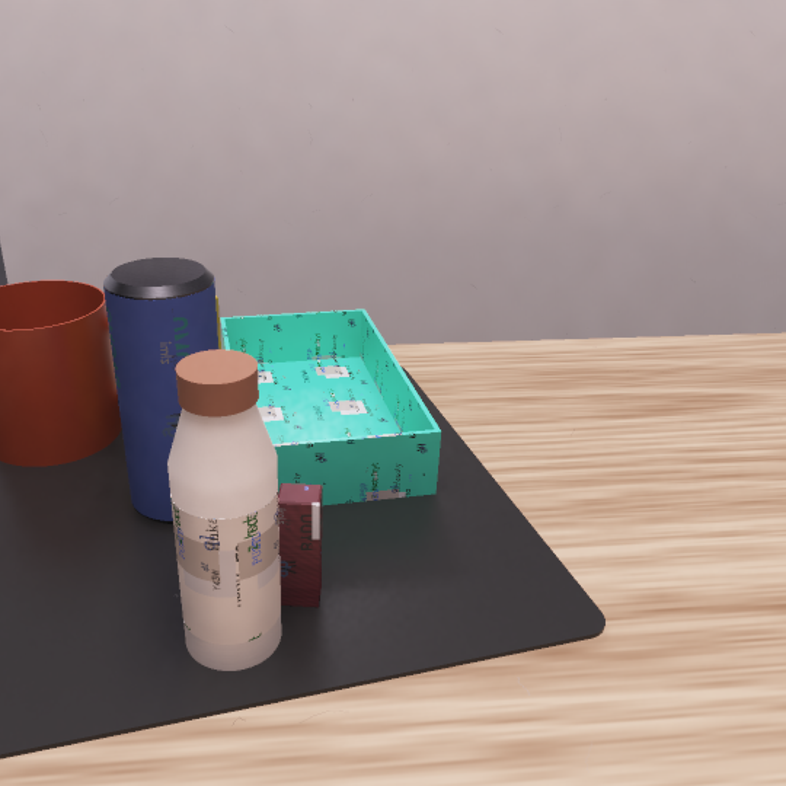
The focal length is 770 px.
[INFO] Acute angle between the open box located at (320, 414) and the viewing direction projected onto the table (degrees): 16
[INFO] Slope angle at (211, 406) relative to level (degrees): 90
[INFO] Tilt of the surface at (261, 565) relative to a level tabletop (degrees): 90
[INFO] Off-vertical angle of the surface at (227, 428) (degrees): 18
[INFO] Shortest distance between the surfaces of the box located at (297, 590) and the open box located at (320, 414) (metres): 0.061
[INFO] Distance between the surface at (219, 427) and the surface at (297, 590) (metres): 0.112
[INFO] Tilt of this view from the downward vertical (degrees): 63
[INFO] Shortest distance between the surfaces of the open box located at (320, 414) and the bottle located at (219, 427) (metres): 0.069
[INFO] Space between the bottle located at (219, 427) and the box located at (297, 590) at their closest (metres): 0.005
